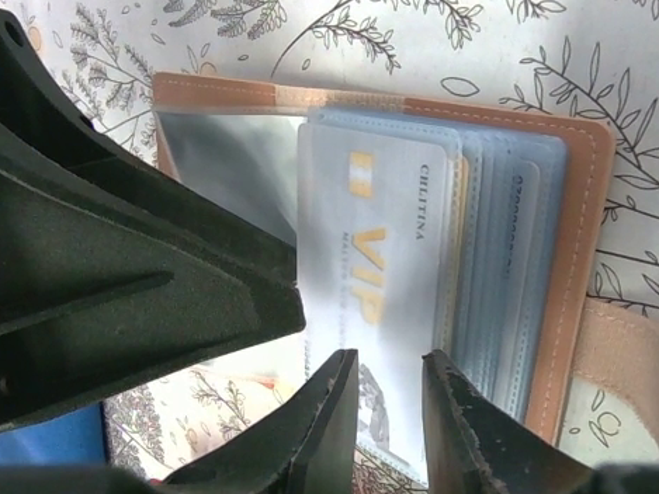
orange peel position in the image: orange peel not found
deeper object, the top card @ (381,253) vs the spot at (226,204): the spot at (226,204)
viewer distance to the spot at (319,289): 17.7 cm
